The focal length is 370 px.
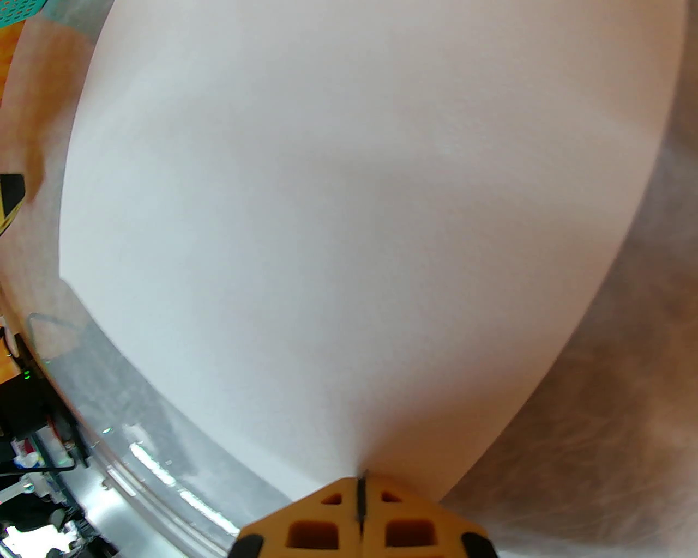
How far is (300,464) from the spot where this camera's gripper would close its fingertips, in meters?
0.02

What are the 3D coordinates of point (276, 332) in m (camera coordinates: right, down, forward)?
(-0.019, 0.008, 0.090)

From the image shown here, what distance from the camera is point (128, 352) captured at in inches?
5.10

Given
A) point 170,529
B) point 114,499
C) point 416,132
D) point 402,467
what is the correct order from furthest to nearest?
point 114,499, point 170,529, point 402,467, point 416,132

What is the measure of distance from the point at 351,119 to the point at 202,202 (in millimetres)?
47

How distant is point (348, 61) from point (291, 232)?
0.131 feet

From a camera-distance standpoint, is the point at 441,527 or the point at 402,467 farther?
the point at 402,467

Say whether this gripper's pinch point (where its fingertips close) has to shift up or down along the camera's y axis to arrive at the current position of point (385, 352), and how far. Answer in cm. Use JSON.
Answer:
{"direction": "up", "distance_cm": 3.7}

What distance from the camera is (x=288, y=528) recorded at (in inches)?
2.47

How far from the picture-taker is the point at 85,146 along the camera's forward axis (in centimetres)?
11.3

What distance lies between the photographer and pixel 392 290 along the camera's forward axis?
73 millimetres

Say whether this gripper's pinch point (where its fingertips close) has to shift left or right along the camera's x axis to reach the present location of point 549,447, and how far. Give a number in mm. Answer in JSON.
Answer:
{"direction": "right", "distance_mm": 41}

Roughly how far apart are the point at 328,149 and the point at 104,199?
0.328 ft

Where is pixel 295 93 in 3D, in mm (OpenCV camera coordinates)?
(-13, -45, 70)

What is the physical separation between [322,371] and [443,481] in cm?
4.1

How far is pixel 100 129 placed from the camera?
105 mm

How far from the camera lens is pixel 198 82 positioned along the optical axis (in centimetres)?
7.9

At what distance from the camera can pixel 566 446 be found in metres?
0.07

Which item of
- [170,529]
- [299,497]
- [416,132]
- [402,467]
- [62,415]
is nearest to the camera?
[416,132]

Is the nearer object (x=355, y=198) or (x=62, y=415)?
(x=355, y=198)

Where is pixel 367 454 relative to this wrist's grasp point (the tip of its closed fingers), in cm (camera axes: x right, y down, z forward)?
(0.1, -0.9, -0.1)

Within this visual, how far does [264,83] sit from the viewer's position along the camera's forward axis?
0.236 feet

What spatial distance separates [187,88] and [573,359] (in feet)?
0.38

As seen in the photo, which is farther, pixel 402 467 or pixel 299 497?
pixel 299 497

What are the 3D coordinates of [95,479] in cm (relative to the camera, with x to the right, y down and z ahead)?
(-26.0, 18.1, 25.8)

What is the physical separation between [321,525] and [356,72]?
0.10 m

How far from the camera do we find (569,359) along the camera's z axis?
6.1 centimetres
